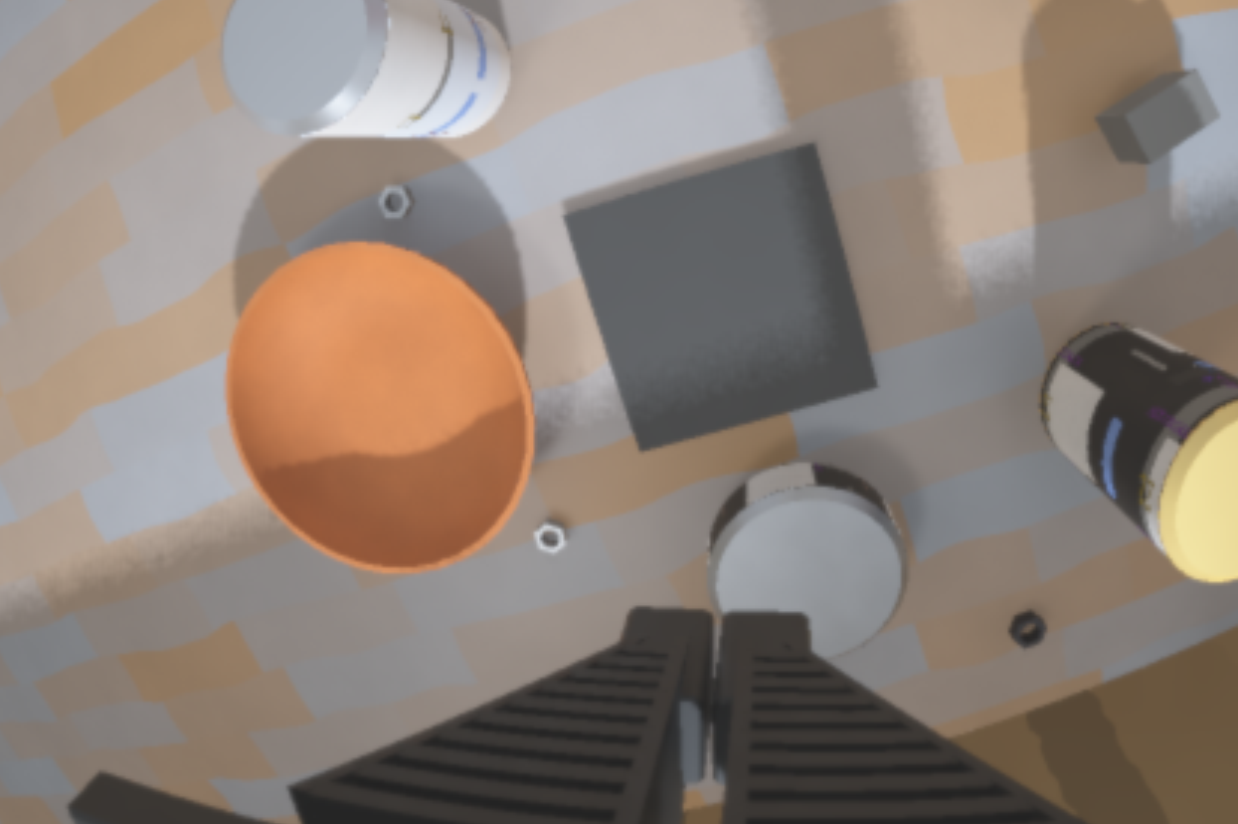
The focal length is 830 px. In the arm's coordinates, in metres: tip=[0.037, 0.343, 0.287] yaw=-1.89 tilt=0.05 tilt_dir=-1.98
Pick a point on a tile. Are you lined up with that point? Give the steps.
Tile: pixel (723, 297)
Going straight down, the gripper lands at: (726, 296)
Gap right in the picture ≈ -0.001 m
Gap up in the picture ≈ 0.001 m
Picture right, in the arm's axes = (cos(yaw), sin(yaw)) = (cos(-1.89), sin(-1.89)) = (-0.314, -0.949)
Picture up, in the arm's axes = (-sin(yaw), cos(yaw)) = (0.949, -0.314)
Move = gap right * picture right + gap up * picture up = -0.001 * (-0.314, -0.949) + 0.001 * (0.949, -0.314) = (0.001, 0.001) m
Target = tip + move = (0.037, 0.343) + (0.001, 0.001) = (0.038, 0.344) m
Distance to move = sqrt(0.001^2 + 0.001^2) = 0.001 m
Lined up (within 0.02 m)? 0.001 < 0.02, so yes
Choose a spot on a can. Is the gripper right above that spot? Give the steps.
Can: pixel (809, 553)
Going straight down, the gripper lands at: (726, 296)
Gap right in the picture ≈ 0.036 m
Gap up in the picture ≈ -0.099 m
Picture right, in the arm's axes = (cos(yaw), sin(yaw)) = (cos(-1.89), sin(-1.89)) = (-0.314, -0.949)
Picture up, in the arm's axes = (-sin(yaw), cos(yaw)) = (0.949, -0.314)
Move = gap right * picture right + gap up * picture up = 0.036 * (-0.314, -0.949) + (-0.099) * (0.949, -0.314) = (-0.105, -0.003) m
Target = tip + move = (0.037, 0.343) + (-0.105, -0.003) = (-0.068, 0.340) m
Distance to move = sqrt((-0.105)^2 + (-0.003)^2) = 0.105 m
Lined up (within 0.02 m)? 0.105 >= 0.02, so no
